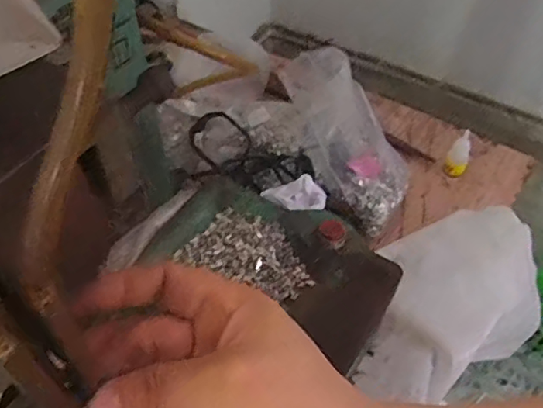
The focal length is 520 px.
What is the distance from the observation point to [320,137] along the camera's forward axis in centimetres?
59.9

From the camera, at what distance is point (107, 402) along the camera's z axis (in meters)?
0.209

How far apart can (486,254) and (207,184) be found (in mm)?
308

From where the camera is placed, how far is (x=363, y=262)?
0.463m

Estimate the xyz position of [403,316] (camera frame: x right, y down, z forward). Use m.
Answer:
(0.123, 0.106, 0.499)

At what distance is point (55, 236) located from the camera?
0.143m

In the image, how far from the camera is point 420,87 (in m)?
1.789

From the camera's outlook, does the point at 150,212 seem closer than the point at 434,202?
Yes

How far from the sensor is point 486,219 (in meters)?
0.596

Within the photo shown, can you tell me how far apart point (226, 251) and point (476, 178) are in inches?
16.96

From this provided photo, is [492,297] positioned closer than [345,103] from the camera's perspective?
Yes

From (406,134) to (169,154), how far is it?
379mm

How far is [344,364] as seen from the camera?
17.43 inches

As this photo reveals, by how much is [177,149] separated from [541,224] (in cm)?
132.3

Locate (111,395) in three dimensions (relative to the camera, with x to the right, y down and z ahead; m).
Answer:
(-0.066, 0.079, 0.210)

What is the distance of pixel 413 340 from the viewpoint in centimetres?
48.9

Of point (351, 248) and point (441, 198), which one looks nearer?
point (351, 248)

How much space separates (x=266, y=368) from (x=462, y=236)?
429 mm

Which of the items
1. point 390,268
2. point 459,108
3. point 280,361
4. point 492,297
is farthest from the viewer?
point 459,108

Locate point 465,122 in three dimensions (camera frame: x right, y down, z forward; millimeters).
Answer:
(650, -275, 1807)

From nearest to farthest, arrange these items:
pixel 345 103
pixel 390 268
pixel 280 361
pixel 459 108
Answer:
1. pixel 280 361
2. pixel 390 268
3. pixel 345 103
4. pixel 459 108

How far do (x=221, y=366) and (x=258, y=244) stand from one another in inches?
10.59

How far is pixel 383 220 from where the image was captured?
603mm
